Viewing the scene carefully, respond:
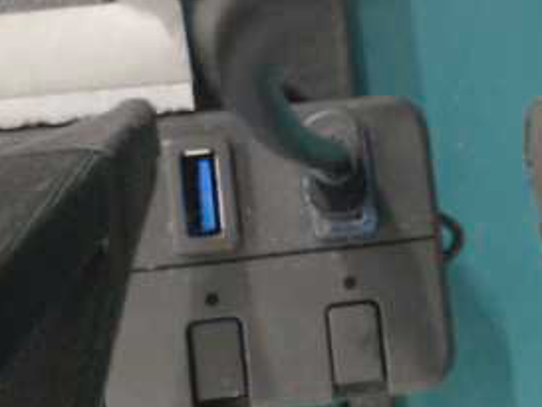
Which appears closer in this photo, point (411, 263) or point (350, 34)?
point (411, 263)

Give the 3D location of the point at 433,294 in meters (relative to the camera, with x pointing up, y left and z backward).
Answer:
(-0.014, -0.024, -0.193)

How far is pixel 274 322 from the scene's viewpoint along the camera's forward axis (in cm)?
19.1

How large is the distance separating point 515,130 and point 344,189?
7.9 cm

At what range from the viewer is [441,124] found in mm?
252

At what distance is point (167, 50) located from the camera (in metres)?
0.194

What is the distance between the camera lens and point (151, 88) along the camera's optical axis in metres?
0.194

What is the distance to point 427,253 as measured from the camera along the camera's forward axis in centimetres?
19.3

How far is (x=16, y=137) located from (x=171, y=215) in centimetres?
2.5

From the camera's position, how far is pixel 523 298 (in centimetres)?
25.0

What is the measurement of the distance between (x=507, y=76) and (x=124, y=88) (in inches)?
3.62

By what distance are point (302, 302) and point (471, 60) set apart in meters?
0.083

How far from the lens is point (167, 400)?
0.620 feet

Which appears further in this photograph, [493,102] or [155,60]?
[493,102]

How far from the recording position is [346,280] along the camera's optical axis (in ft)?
0.632

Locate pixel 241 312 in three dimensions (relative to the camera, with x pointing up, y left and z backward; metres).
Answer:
(-0.016, 0.004, -0.191)

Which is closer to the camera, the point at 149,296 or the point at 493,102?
the point at 149,296
